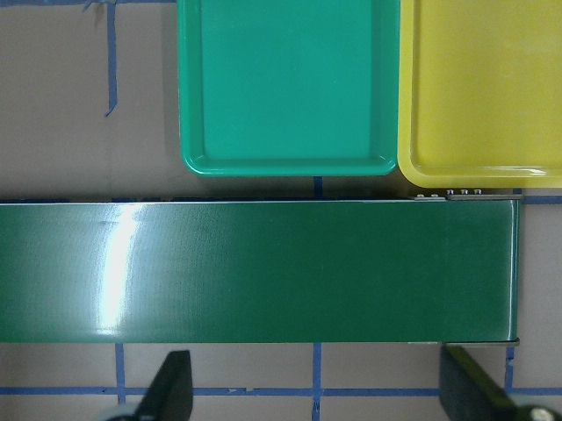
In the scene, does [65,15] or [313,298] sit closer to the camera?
[313,298]

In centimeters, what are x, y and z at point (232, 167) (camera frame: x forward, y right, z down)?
(46.8, -5.8, -4.9)

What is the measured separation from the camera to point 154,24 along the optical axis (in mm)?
478

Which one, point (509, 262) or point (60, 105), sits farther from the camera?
point (60, 105)

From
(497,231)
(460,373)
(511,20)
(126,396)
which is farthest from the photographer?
(126,396)

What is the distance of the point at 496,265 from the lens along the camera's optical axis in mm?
422

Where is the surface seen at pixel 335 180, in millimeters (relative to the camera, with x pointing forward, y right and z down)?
(488, 62, -36)

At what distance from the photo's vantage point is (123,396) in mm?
514

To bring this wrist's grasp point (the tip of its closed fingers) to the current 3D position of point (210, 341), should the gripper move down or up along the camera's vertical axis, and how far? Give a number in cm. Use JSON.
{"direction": "down", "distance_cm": 8.2}

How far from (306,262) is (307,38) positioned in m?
0.26

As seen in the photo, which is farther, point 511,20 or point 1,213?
point 511,20

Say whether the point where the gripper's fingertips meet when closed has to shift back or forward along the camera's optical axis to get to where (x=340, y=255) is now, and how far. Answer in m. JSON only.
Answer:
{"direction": "forward", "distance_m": 0.265}

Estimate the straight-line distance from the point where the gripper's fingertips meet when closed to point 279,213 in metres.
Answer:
0.27

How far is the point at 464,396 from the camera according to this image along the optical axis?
0.13m

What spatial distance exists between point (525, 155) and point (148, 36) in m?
0.47

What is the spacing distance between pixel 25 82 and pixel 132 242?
0.811 ft

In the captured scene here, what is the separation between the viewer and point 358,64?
47.6cm

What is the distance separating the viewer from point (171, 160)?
49.0 cm

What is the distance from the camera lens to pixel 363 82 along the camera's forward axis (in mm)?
477

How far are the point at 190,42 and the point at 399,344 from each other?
1.429 ft

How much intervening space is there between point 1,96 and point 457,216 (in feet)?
1.78

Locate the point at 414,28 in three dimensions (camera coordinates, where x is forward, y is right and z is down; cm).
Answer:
(47.0, 15.1, -21.0)

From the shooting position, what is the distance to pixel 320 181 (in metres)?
0.49

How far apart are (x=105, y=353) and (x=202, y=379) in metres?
0.12

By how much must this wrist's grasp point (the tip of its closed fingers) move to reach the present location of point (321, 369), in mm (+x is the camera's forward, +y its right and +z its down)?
(346, 37, 140)

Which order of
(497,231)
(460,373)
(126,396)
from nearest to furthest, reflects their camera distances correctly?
(460,373), (497,231), (126,396)

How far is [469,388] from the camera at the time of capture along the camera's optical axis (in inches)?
4.80
